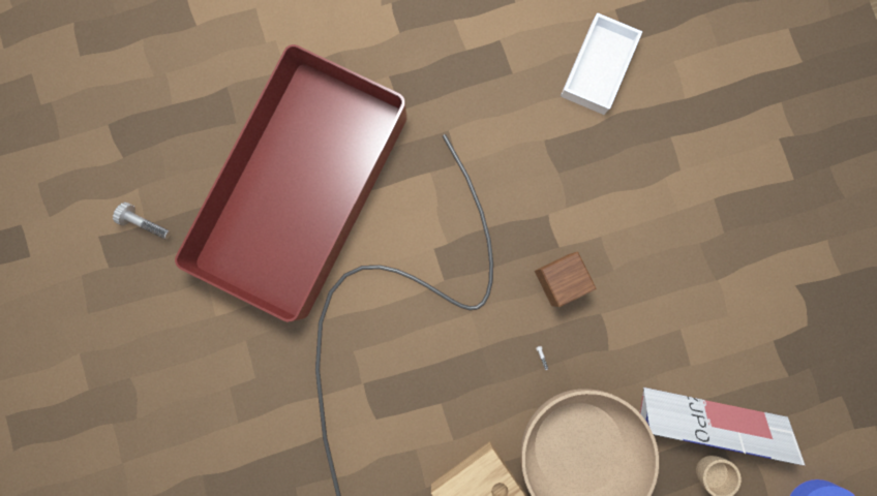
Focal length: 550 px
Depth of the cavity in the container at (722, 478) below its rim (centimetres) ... 1.7 cm
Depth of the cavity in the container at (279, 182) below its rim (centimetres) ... 4.4 cm
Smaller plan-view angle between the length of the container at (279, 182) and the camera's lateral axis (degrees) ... 64°
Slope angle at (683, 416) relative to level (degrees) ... 43°
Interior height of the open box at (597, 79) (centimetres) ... 1.7 cm
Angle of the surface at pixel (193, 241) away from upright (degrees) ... 0°
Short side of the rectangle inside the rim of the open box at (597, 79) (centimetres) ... 4.6 cm
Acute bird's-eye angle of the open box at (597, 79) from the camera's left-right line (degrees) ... 66°
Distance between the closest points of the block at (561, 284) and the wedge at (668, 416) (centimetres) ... 11.7 cm
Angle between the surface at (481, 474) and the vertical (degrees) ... 90°
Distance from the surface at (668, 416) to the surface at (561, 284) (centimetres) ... 17.1 cm
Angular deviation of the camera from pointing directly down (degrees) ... 4°
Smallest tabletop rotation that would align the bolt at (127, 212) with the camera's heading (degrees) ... 63°
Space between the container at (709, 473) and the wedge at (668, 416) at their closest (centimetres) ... 1.3 cm
